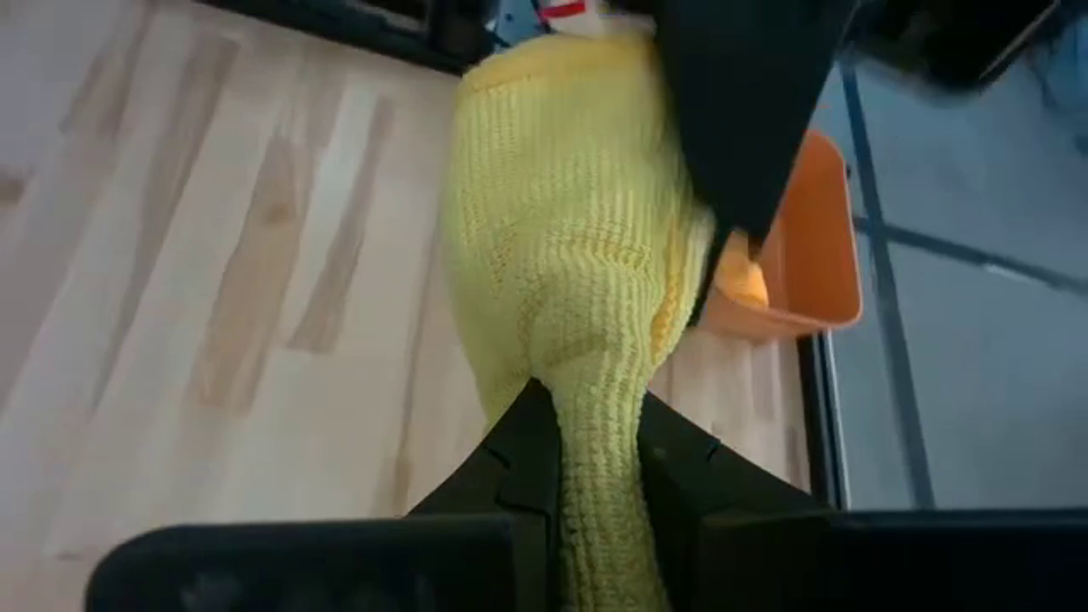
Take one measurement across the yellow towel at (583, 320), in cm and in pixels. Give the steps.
Actual size ≈ 4.6 cm
Opposite edges: (456, 306), (681, 332)
Size in pixels = √((681 − 456)² + (332 − 306)²) = 226 px
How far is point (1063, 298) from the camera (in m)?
2.107
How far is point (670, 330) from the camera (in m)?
0.105
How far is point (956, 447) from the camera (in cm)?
171.8
